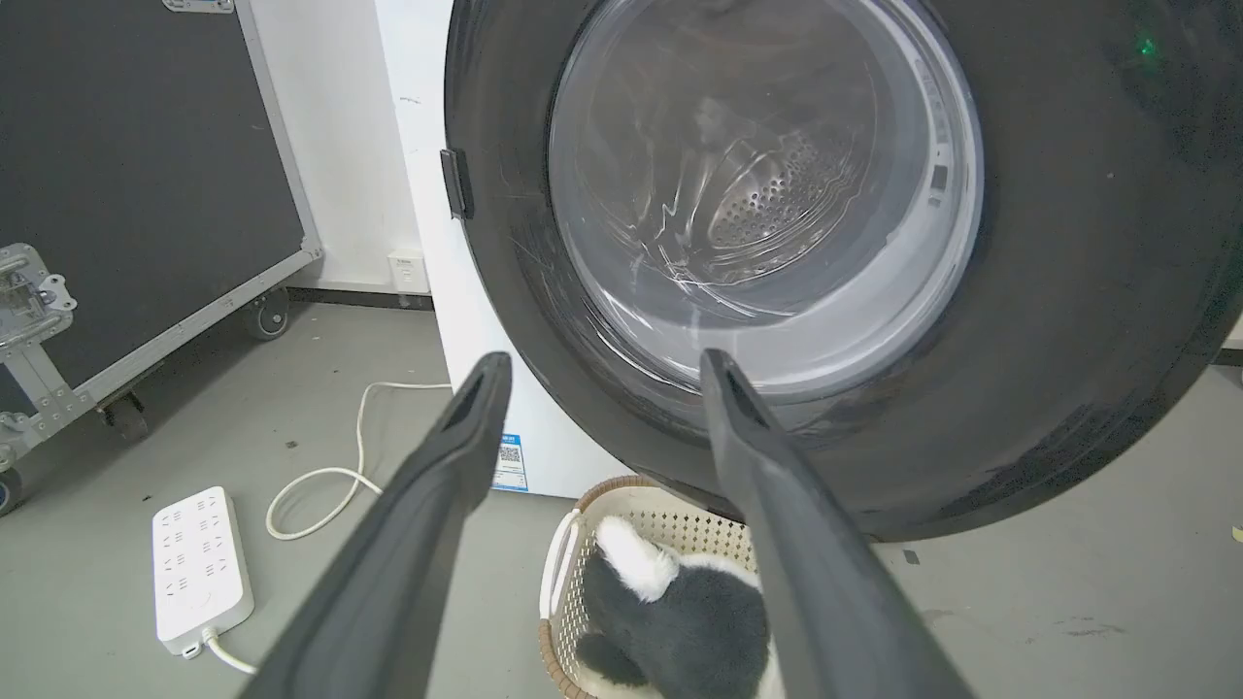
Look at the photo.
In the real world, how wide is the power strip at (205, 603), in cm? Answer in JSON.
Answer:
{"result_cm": 11.3}
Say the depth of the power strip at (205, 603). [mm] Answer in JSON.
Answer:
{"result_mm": 548}
